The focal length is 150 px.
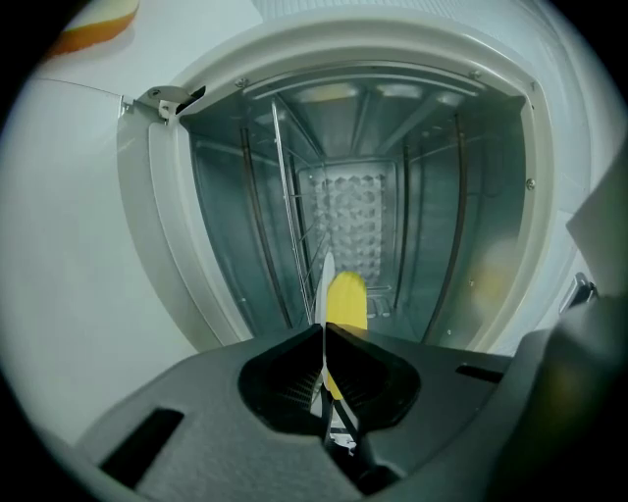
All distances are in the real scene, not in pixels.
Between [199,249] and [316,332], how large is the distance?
0.101 m

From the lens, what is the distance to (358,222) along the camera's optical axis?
1.000ft

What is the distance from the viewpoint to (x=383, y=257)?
1.050 ft

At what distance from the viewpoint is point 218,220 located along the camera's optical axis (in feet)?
0.320

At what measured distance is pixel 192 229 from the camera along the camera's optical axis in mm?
83

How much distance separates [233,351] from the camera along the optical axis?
6.1 centimetres

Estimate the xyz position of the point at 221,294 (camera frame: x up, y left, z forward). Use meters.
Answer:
(-0.035, 0.079, 0.106)

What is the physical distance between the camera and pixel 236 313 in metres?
0.119

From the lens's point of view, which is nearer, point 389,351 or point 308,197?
point 389,351

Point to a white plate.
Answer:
(324, 279)

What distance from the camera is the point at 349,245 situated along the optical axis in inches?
12.97

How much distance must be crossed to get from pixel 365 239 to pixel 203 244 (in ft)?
0.967

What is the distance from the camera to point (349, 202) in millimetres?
290

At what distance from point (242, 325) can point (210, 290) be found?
0.155 ft

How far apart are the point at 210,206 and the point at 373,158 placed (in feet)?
0.862

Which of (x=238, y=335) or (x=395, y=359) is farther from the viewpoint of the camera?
(x=238, y=335)

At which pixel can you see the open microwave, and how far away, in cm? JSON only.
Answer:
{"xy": [363, 187], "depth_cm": 27.2}

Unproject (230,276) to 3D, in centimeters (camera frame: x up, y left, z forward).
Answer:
(-2.1, 7.3, 11.2)

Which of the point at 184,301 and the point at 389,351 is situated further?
the point at 184,301
